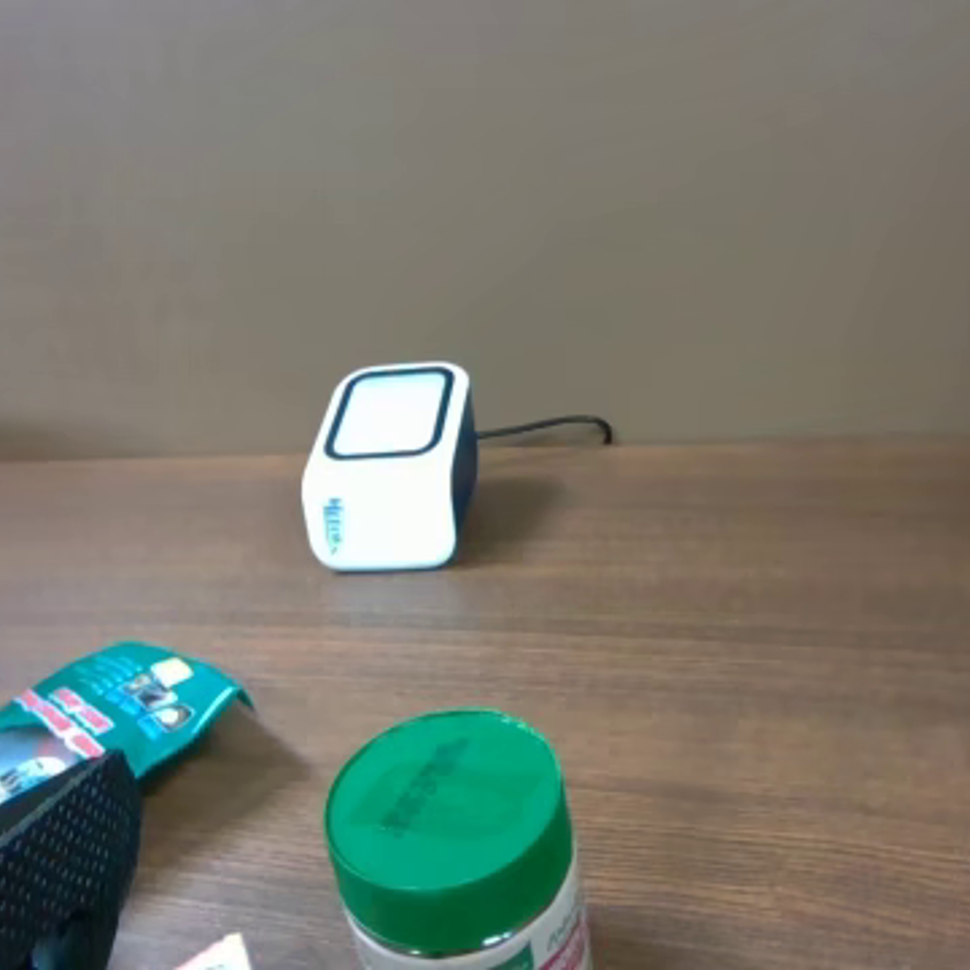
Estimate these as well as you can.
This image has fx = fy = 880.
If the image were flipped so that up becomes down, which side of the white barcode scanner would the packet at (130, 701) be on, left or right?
left
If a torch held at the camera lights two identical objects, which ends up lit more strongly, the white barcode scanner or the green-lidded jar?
the green-lidded jar
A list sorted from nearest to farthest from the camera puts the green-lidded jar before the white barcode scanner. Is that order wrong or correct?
correct
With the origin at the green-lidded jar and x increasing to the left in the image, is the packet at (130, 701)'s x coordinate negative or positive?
positive
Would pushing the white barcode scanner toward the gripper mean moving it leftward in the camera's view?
no
